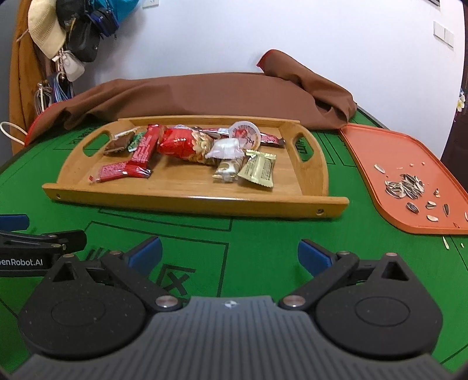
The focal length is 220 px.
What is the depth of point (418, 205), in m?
0.228
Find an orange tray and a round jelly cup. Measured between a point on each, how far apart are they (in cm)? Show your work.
Orange tray: pixel (394, 163), depth ≈ 32.4 cm
Round jelly cup: pixel (244, 133), depth ≈ 30.4 cm
Difference across the image ≈ 28.7 cm
Depth difference = 32.4 - 30.4 = 2.0 cm
Distance = sqrt(difference across the image^2 + depth difference^2) = sqrt(28.7^2 + 2.0^2) = 28.8 cm
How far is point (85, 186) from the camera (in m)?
0.214
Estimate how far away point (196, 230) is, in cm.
20.8
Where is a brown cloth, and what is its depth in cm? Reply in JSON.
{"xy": [205, 93], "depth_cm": 45.4}
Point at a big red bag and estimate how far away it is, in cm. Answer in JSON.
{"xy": [183, 145], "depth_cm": 26.9}
